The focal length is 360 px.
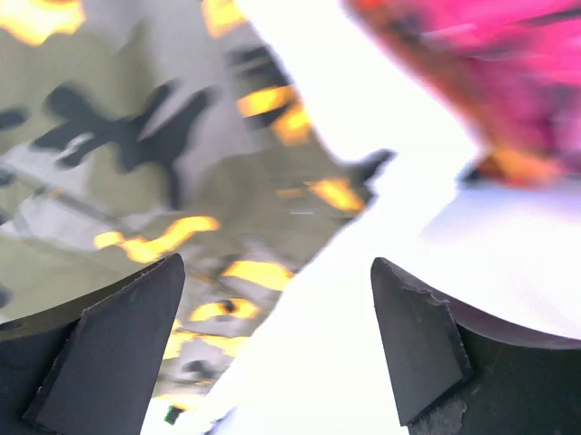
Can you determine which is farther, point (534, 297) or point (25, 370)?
point (534, 297)

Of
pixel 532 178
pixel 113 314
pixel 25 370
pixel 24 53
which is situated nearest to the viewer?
pixel 25 370

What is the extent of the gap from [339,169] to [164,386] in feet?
0.90

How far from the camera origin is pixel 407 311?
4.08 inches

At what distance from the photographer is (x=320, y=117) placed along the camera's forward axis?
27.0 cm

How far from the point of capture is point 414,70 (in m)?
0.25

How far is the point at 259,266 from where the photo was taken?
0.31m

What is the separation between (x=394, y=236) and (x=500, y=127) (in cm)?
13.1

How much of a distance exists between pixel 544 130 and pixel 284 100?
0.17 meters

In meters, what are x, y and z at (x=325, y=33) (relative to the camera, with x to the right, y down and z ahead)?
(0.024, -0.130, 0.243)

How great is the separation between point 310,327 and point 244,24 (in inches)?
11.20

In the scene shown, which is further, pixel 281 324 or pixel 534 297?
pixel 281 324

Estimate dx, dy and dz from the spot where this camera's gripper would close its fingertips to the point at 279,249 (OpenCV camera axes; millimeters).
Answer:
(-4, 7, 160)

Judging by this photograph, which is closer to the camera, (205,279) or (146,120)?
(146,120)

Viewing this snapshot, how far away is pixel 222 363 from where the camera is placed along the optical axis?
13.94 inches

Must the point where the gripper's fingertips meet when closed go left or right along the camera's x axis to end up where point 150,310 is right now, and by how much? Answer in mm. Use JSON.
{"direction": "left", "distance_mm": 39}

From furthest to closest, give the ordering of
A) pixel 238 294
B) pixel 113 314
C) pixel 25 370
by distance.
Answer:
pixel 238 294 → pixel 113 314 → pixel 25 370

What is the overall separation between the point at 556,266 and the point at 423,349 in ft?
0.72

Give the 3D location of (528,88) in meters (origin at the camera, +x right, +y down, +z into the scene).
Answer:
(0.137, -0.078, 0.203)

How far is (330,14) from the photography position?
238mm

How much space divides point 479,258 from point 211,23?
276 mm

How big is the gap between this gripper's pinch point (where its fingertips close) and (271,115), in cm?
14.5

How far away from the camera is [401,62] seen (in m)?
0.25

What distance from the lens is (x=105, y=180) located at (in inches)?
10.06

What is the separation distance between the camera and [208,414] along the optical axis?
418 millimetres

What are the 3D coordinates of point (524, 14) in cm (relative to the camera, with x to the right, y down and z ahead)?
(12.4, -11.0, 18.6)

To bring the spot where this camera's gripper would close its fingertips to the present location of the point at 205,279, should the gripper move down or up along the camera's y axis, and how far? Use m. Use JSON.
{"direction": "down", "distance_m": 0.033}
